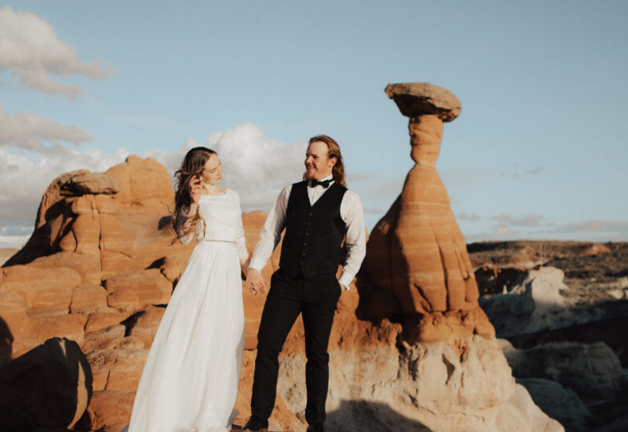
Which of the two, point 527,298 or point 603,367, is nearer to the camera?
point 603,367

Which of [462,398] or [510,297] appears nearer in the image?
[462,398]

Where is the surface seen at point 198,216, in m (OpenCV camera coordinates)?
(-0.83, 0.00, 4.12)

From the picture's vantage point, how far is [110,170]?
18.6 m

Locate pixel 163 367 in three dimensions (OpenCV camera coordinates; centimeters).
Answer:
(-101, 102, 381)

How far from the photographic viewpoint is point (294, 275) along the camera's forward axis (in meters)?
4.17

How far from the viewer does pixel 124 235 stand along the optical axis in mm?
16006

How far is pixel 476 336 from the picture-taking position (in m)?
15.0

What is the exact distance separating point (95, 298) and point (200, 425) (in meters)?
9.84

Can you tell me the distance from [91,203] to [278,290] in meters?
13.8

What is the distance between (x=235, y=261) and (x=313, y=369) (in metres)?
0.97

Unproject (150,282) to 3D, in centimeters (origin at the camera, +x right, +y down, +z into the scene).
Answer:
(-382, 156, 1329)

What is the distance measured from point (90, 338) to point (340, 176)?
24.4ft

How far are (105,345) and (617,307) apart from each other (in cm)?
3376

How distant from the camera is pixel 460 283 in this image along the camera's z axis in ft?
48.6

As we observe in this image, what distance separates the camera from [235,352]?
159 inches

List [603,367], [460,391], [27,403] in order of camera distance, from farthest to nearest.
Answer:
[603,367]
[460,391]
[27,403]

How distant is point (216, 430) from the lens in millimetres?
3847

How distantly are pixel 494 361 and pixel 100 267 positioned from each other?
10.7 meters

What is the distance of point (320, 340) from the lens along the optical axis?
4.19 meters

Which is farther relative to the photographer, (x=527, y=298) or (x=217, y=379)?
(x=527, y=298)

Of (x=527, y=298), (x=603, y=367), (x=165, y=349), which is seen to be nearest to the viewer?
(x=165, y=349)

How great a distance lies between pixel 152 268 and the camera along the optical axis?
14.9 metres
